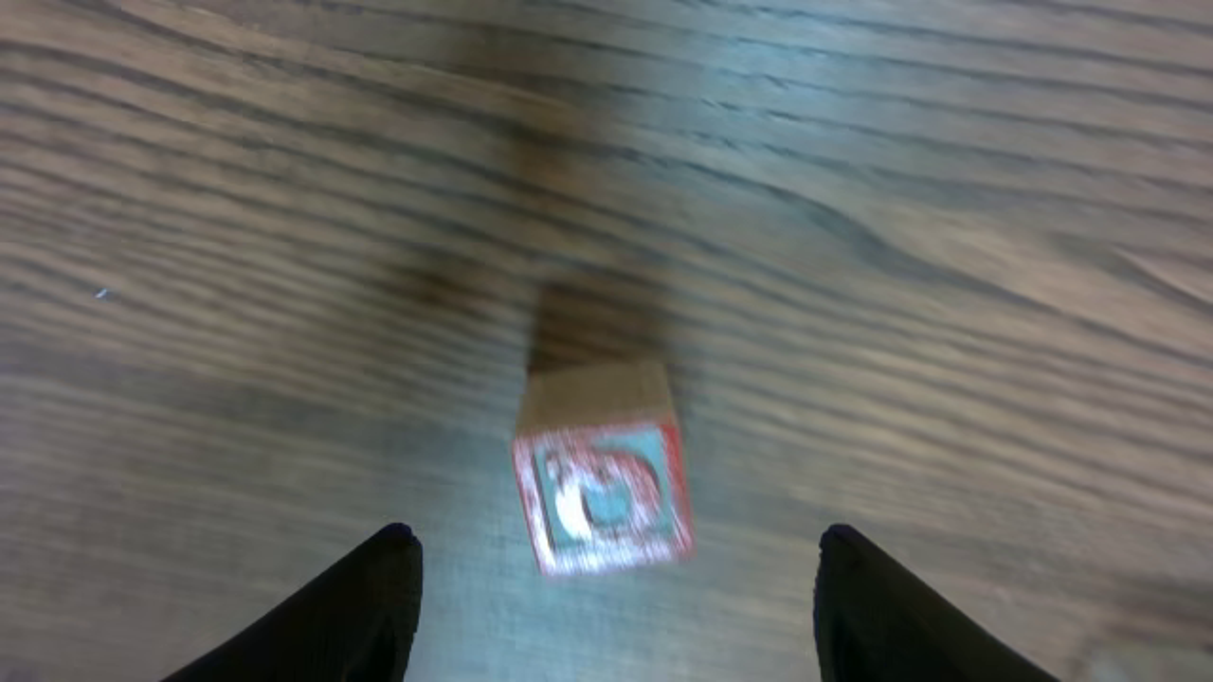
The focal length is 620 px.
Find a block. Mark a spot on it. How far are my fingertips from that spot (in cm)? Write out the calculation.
Where the fingertips would meet: pixel (602, 560), depth ≈ 9.5 cm
Block: pixel (596, 434), depth ≈ 10.5 cm
Ahead = object depth − fingertip depth = 10.5 − 9.5 = 1.0 cm
Right of the fingertips ≈ -0.1 cm
Down from the fingertips ≈ -1.8 cm
Total distance = √(ahead² + right² + down²) = √(1.0² + (-0.1)² + (-1.8)²) = 2.1 cm
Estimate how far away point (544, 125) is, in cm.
11.8
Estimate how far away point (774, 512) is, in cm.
14.5
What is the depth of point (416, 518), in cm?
14.4
